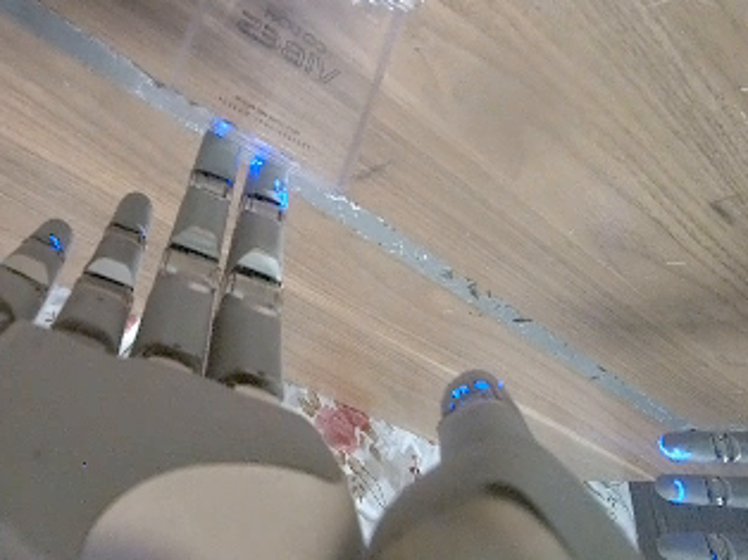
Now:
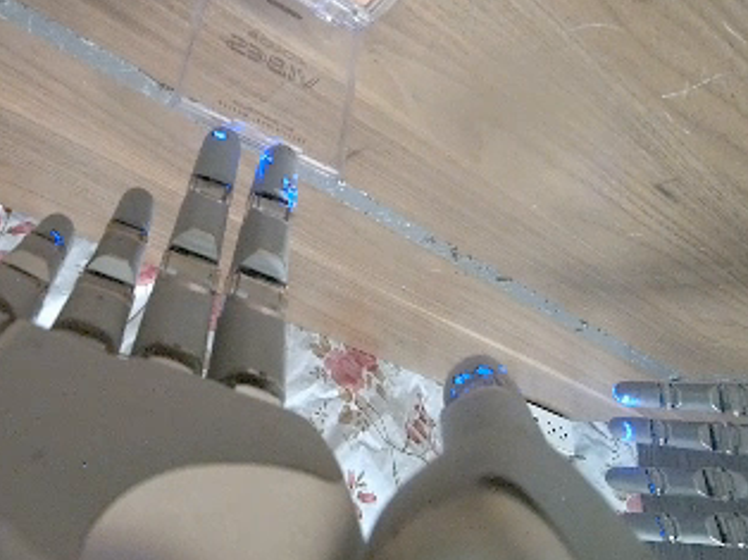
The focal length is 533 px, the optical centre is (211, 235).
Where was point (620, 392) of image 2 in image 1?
[669, 444]
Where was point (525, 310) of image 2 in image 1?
[539, 357]
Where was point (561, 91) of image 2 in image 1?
[626, 86]
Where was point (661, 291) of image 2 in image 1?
[692, 331]
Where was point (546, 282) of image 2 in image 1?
[569, 323]
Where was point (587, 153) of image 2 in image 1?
[642, 165]
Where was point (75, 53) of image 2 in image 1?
[57, 43]
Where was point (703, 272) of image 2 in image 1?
[742, 308]
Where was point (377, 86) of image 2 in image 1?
[414, 83]
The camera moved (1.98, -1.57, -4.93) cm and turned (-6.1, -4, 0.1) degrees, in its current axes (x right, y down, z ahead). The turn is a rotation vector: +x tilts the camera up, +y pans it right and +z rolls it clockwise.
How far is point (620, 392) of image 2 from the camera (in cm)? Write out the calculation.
Match in image 1: (669, 444)
Lens distortion: small, but non-square pixels can throw off triangulation
Depth ≈ 35.4 cm
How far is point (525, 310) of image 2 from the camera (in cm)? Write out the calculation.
Match in image 1: (539, 357)
Lens distortion: small, but non-square pixels can throw off triangulation
Depth ≈ 46.8 cm
